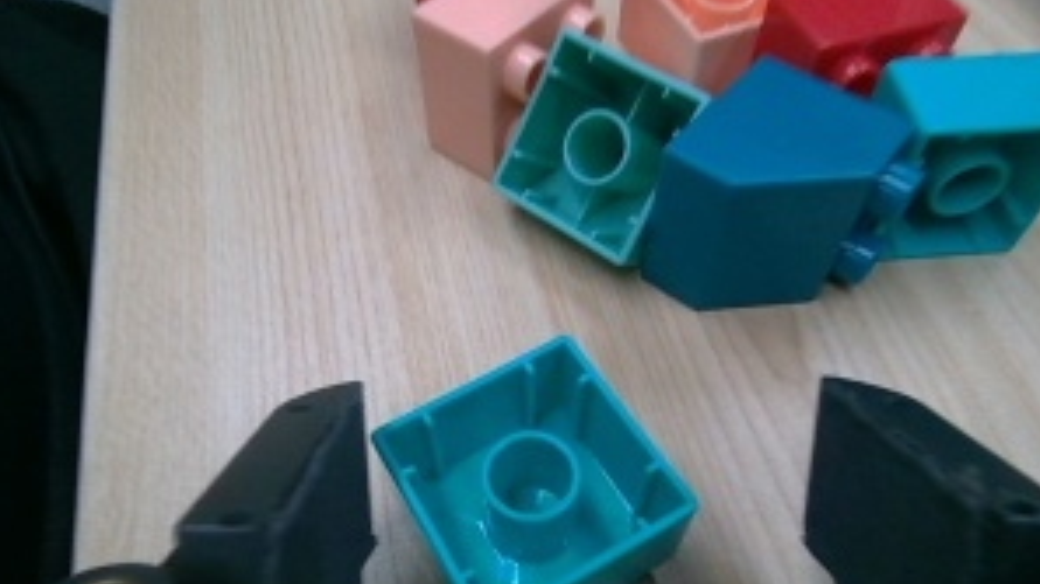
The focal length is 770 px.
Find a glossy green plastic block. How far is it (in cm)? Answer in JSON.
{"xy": [607, 110], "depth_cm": 14.5}
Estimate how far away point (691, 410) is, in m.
0.13
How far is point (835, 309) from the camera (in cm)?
14.3
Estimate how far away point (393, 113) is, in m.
0.17
